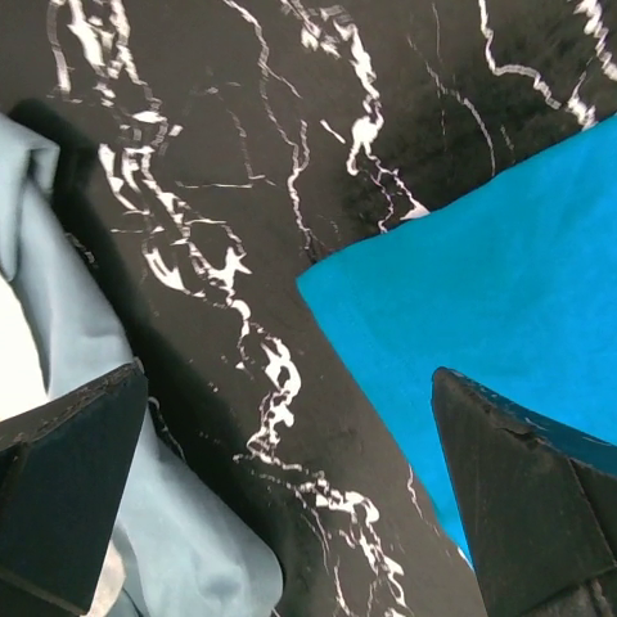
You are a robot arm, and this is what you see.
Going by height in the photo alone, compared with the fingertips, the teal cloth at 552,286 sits higher.
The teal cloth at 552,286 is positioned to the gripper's right.
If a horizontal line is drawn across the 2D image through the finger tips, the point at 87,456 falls below it.
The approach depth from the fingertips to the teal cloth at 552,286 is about 3.2 cm.
